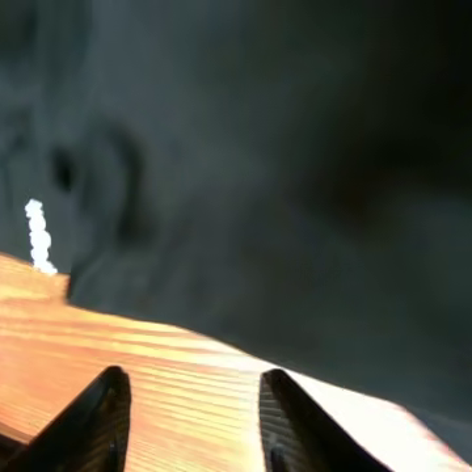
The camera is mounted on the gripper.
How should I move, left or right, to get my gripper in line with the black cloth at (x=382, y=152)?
right

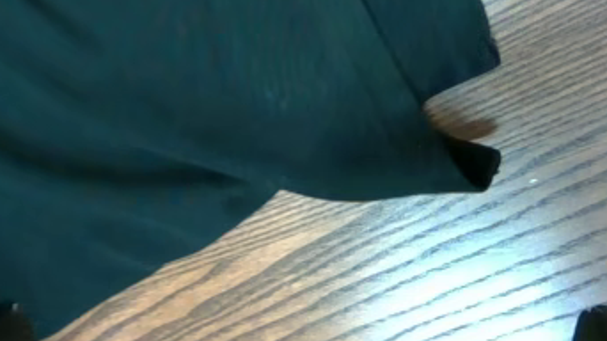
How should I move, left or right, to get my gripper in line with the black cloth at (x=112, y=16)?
left

